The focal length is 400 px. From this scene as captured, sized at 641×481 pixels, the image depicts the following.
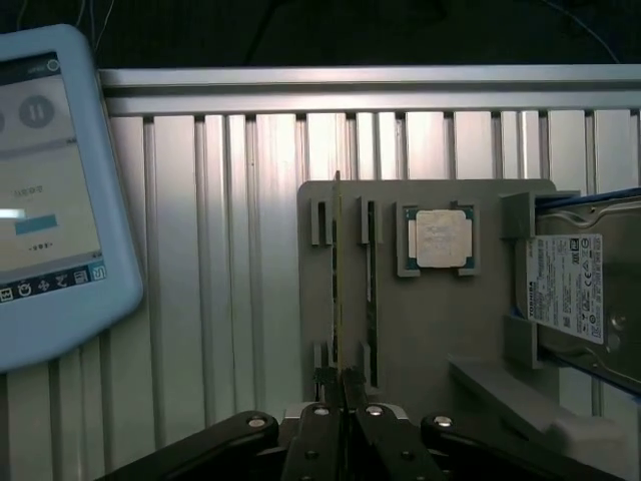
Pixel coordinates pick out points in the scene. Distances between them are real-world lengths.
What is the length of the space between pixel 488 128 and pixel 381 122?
0.088m

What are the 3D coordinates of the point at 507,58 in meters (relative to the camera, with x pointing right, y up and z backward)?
(0.562, 0.559, -1.169)

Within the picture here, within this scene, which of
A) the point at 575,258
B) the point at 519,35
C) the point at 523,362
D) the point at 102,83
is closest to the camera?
the point at 575,258

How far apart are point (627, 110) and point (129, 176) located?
40.9cm

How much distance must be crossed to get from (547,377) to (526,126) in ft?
0.668

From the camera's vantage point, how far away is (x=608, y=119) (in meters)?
0.324

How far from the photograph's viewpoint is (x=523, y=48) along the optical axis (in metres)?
1.175

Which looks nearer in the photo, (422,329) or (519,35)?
(422,329)

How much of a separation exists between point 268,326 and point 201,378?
6.6 cm

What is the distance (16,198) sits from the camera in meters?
0.272

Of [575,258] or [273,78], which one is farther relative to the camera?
[273,78]

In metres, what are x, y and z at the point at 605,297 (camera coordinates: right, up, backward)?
(0.156, -0.028, -0.213)

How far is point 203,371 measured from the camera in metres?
0.308

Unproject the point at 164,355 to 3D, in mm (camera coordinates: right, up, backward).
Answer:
(-120, -85, -305)

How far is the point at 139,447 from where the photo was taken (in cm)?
30.5

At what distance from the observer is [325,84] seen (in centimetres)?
31.3

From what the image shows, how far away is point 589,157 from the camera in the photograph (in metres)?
0.326

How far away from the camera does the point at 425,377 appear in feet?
1.007

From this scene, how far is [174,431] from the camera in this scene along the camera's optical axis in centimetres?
30.6

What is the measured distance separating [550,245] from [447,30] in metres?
1.125

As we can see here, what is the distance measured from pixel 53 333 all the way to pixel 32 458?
0.118 meters

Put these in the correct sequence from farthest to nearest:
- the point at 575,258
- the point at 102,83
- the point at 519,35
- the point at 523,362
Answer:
1. the point at 519,35
2. the point at 102,83
3. the point at 523,362
4. the point at 575,258
